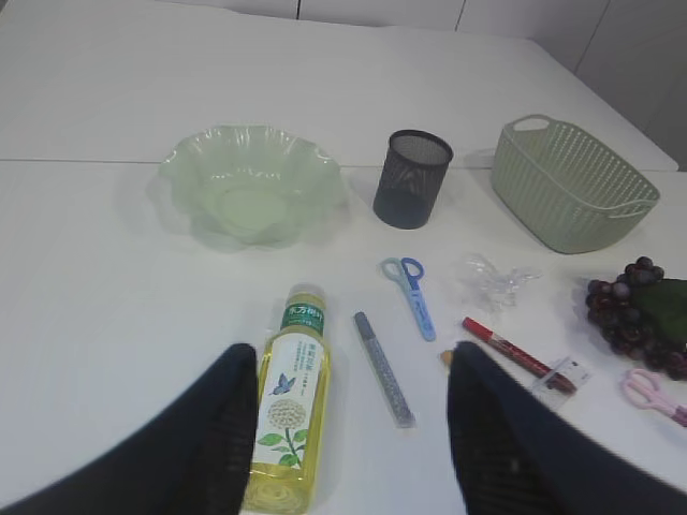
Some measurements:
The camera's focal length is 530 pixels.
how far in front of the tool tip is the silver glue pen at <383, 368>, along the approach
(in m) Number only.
0.334
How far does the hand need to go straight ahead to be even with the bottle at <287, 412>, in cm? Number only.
22.9
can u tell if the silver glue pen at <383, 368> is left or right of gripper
right
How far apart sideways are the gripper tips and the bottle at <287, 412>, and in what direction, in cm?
left 4.8
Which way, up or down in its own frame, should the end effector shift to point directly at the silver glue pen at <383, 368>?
down
